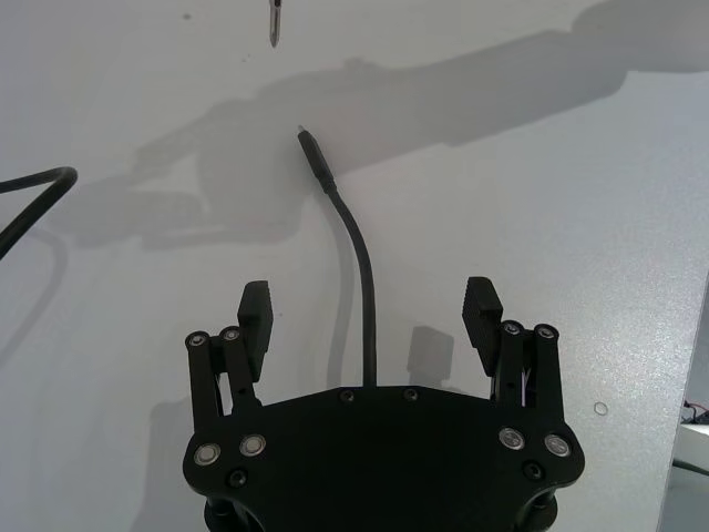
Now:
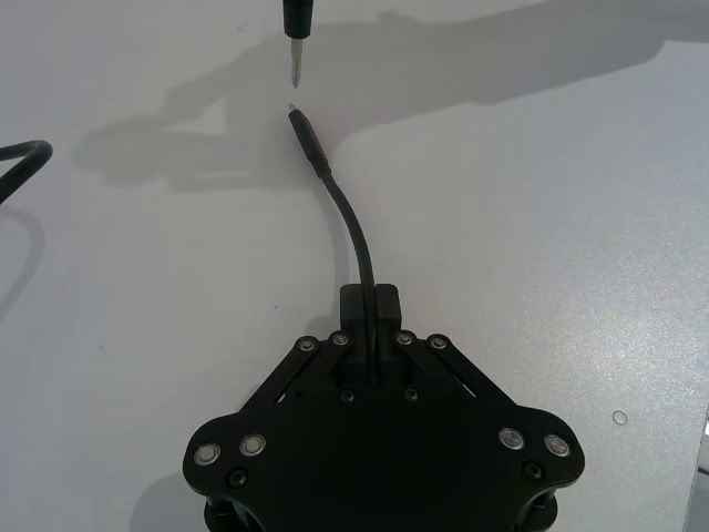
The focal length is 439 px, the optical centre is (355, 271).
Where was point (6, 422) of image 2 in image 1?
[38, 427]
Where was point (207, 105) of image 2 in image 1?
[214, 132]
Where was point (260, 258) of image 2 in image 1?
[266, 271]
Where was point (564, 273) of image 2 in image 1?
[547, 276]
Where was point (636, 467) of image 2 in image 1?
[617, 453]
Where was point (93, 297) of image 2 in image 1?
[114, 311]
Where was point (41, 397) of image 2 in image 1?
[69, 403]
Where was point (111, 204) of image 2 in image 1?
[128, 225]
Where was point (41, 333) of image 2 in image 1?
[67, 345]
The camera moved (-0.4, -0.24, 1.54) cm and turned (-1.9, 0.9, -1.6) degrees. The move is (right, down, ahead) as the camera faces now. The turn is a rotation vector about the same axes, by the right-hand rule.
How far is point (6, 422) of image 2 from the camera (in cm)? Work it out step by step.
In image 1: (38, 427)
Lens distortion: small
Without the rotation = (38, 427) rotated by (1.9, -0.9, 1.6) degrees = (27, 404)
Shift in x = 27 - 6 = 21 px
Pixels from centre = 27 - 355 = -328 px
Depth = (focal length * move right - pixels from centre * move ahead) / shift = (439 * (-0.4) - (-328) * 1.54) / 21 = (-175.6 - (-505.12)) / 21 = 329.52 / 21 = 15.7 cm
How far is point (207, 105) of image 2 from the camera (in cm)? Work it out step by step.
In image 1: (214, 132)
Lens distortion: small
Without the rotation = (214, 132) rotated by (1.9, -0.9, 1.6) degrees = (209, 111)
Shift in y = 111 - 105 = 6 px, too small to triangulate
Depth: about 23.0 cm
